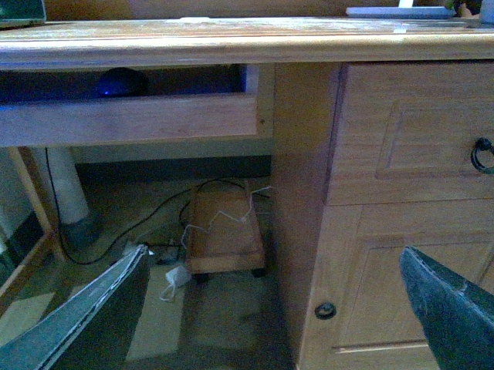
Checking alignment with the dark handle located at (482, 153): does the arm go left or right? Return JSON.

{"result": "right"}

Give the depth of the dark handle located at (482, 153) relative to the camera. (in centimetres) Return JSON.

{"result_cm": 41.5}

